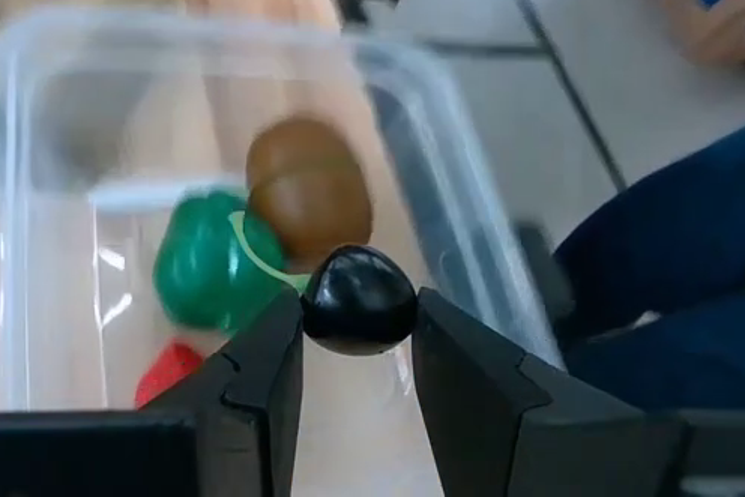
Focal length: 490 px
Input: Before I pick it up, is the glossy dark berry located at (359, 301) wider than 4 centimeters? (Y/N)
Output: N
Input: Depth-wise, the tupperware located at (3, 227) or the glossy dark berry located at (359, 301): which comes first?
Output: The glossy dark berry
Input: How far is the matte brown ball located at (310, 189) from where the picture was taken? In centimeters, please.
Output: Approx. 19.5 centimeters
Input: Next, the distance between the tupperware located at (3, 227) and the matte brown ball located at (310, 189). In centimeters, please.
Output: Approx. 10.5 centimeters
